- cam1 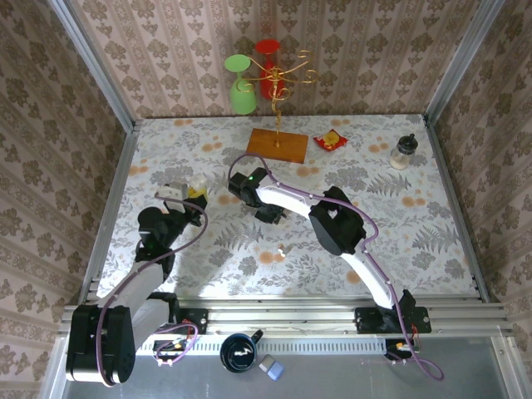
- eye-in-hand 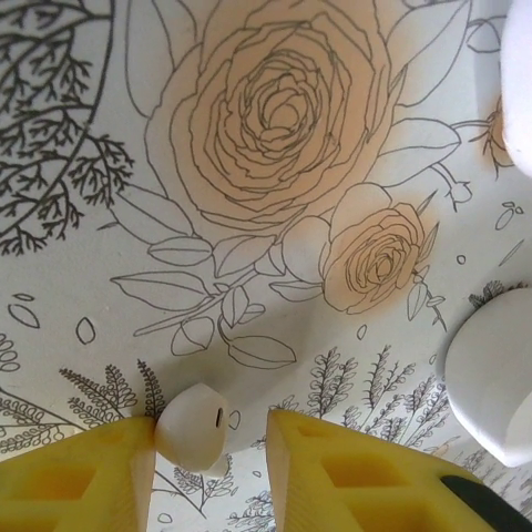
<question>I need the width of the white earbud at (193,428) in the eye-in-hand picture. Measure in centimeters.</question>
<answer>1.5 cm</answer>
